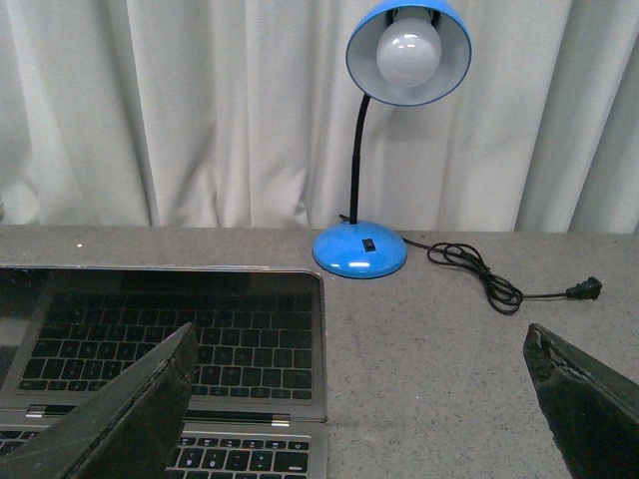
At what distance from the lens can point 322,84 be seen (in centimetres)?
57.1

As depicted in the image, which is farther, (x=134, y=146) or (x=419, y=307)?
(x=134, y=146)

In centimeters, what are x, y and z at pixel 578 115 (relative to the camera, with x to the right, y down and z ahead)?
(37.8, -18.9, 57.6)

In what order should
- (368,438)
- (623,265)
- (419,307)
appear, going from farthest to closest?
(623,265) > (419,307) > (368,438)

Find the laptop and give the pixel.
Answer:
(262,357)

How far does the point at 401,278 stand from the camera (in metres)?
0.548

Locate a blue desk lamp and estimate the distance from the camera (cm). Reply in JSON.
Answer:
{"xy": [407, 56], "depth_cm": 36.3}

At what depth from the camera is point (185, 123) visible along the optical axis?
1.959ft

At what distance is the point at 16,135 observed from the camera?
620 millimetres

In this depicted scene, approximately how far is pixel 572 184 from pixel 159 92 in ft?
2.101

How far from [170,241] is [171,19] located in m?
0.321

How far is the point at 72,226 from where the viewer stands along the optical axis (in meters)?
0.689

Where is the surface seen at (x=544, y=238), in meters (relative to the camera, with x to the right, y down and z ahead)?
(0.364, -0.011, 0.641)

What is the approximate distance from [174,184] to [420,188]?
0.396 m

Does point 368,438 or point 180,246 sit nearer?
point 368,438

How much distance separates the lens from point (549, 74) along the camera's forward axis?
0.540 meters

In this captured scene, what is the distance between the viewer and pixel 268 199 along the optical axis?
2.104ft

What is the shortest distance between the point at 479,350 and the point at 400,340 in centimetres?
8.5

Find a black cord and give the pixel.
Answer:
(489, 280)

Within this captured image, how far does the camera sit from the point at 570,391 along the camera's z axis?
0.084 m
